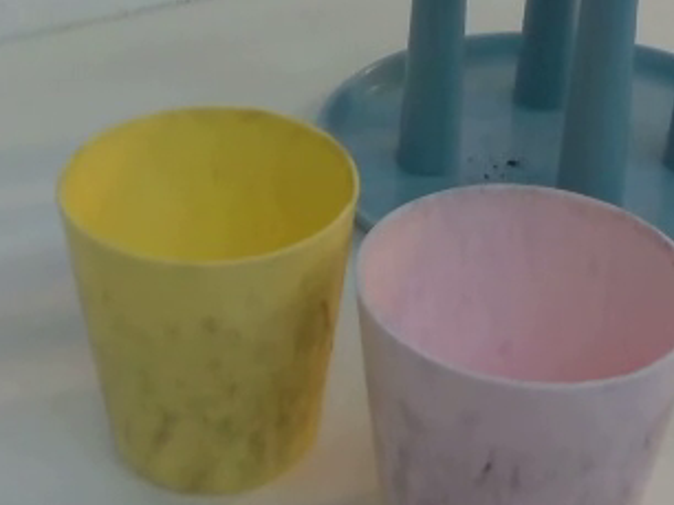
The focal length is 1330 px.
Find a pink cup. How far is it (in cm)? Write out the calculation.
Position in the image: (525, 393)
Opposite edges: (371, 405), (672, 405)
Apparent size = 672 − 371 = 301 px
Actual size ≈ 6.6 cm
Depth = focal length × actual size / apparent size = 1330 × 6.6 / 301 = 29.2 cm
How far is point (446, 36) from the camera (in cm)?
48.4
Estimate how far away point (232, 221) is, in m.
0.39
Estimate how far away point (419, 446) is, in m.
0.29
